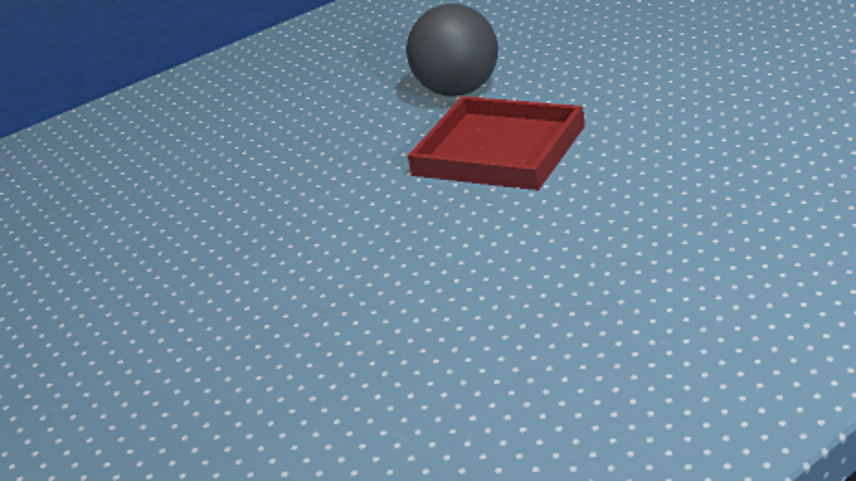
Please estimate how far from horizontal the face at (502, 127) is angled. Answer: 0°
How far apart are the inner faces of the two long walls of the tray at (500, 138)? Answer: 7 cm
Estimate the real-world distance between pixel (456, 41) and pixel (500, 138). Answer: 8 cm
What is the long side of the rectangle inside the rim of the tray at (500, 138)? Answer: 8 cm
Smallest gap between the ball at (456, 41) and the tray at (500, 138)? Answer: 1 cm
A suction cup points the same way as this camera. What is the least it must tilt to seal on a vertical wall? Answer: 33°
